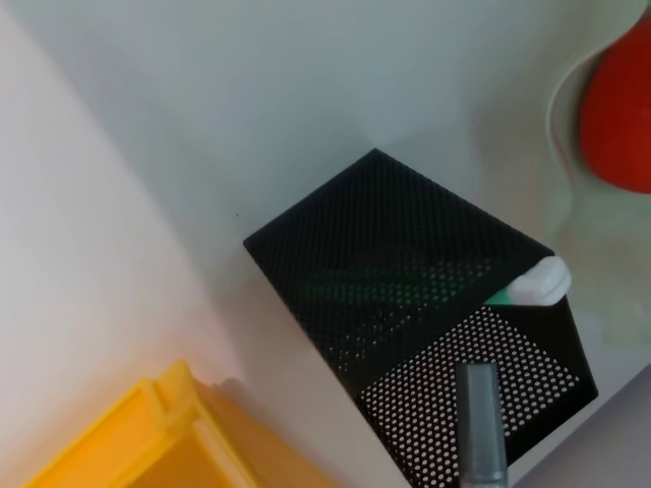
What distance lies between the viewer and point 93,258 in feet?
0.775

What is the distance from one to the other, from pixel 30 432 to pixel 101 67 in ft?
0.496

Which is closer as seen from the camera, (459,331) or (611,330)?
(459,331)

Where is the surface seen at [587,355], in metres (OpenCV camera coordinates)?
(0.158, 0.068, 0.385)

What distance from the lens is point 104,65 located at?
211mm

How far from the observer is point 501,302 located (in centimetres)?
18.1

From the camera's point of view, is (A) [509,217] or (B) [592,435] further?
(B) [592,435]

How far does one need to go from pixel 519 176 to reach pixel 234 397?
0.174 m

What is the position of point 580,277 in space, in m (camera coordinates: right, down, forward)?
(0.140, 0.018, 0.351)

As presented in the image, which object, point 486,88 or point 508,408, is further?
point 486,88

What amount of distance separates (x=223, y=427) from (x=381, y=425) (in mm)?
66

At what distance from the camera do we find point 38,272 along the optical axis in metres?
0.230

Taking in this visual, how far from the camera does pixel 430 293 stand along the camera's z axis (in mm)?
187

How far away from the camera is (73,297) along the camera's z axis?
23.9 cm

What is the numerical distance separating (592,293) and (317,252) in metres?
0.206

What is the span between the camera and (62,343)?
0.804ft

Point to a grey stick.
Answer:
(479, 421)

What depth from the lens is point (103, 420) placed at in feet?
0.764
